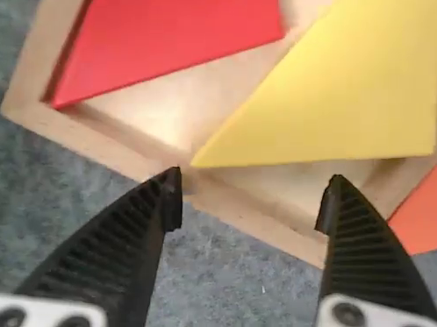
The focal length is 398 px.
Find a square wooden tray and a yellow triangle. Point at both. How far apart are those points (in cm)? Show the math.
Square wooden tray: pixel (97, 130), depth ≈ 12.0 cm
Yellow triangle: pixel (355, 82), depth ≈ 11.2 cm
Gap across the image ≈ 7.5 cm
Depth gap = 12.0 - 11.2 = 0.8 cm
Straight-line distance = √(gap across the image² + depth gap²) = √(7.5² + 0.8²) = 7.5 cm
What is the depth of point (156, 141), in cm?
12.7
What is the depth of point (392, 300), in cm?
7.5
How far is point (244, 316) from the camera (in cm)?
15.8
